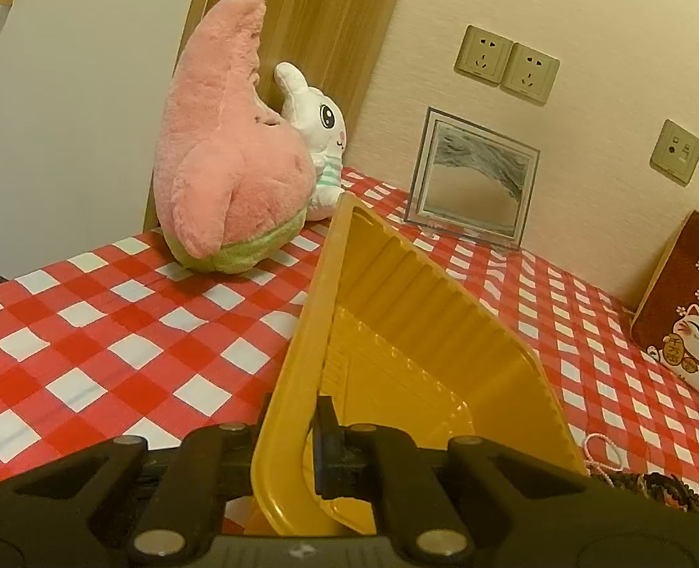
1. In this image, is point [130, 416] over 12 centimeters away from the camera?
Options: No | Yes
Yes
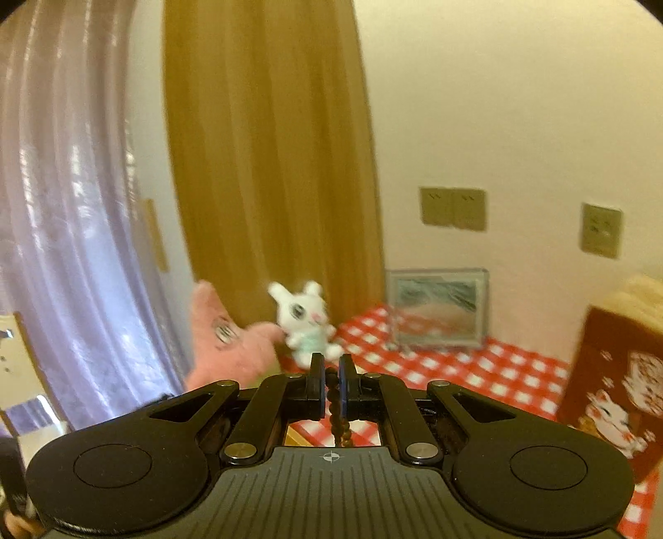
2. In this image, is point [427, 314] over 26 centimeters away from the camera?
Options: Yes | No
Yes
